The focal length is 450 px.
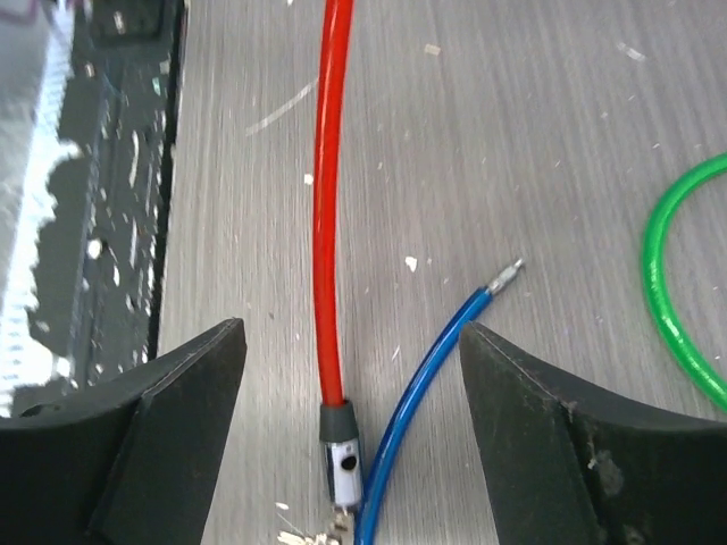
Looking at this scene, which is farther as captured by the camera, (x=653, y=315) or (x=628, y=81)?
(x=628, y=81)

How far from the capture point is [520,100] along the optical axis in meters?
0.346

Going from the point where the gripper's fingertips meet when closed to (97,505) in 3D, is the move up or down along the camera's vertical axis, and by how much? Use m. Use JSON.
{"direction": "down", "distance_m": 0.017}

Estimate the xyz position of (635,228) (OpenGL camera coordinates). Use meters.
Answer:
(0.194, 0.034, -0.308)

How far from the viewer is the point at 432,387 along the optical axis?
298mm

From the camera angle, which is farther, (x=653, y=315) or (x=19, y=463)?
(x=653, y=315)

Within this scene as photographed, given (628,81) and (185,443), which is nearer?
(185,443)

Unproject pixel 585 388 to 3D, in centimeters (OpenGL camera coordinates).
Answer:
(4.6, -2.2, -8.9)

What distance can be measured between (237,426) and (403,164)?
0.228 meters

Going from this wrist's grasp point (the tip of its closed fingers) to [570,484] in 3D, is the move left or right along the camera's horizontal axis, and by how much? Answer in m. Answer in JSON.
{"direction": "right", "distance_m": 0.038}

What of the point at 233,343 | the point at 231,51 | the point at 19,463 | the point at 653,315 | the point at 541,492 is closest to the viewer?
the point at 19,463

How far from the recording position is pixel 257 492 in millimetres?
295

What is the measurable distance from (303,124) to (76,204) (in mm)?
204

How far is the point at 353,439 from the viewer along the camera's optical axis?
27.6 cm

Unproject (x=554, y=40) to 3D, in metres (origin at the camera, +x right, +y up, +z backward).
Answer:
(0.160, 0.192, -0.357)

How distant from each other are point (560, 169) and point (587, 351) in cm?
13.3

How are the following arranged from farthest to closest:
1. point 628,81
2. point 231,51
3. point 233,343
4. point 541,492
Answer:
1. point 231,51
2. point 628,81
3. point 233,343
4. point 541,492

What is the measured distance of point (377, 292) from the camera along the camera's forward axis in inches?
12.61

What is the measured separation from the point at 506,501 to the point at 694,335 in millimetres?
255

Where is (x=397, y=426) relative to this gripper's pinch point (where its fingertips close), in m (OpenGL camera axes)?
(0.028, -0.078, -0.137)

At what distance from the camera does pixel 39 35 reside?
43.4 centimetres

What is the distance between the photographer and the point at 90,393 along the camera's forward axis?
0.279 feet

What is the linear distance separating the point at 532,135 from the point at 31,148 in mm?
430

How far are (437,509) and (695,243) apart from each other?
9.71 inches

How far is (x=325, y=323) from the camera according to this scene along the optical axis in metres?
0.255

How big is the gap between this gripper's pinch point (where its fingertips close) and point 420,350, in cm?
16.6

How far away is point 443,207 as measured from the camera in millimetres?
331
